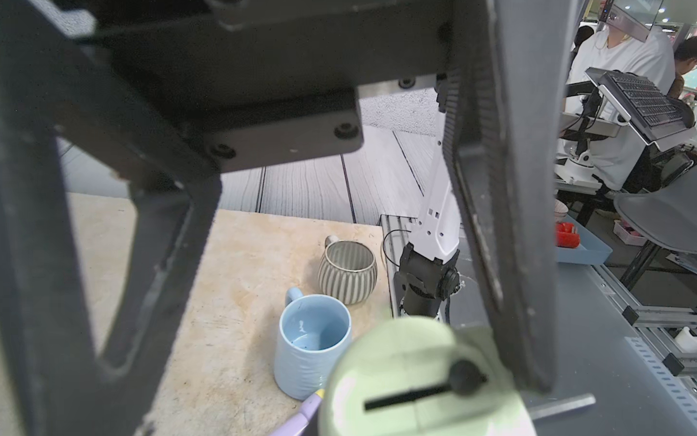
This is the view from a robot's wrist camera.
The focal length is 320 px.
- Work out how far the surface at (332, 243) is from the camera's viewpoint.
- Close to 22.7 in.
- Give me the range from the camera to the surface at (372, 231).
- It's about 29.4 in away.
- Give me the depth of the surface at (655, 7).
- Depth: 21.0 in.
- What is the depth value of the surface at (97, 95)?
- It's about 2.9 in away.
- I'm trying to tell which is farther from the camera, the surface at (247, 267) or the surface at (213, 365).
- Probably the surface at (247, 267).
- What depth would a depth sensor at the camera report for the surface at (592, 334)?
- I'd say 21.7 in.
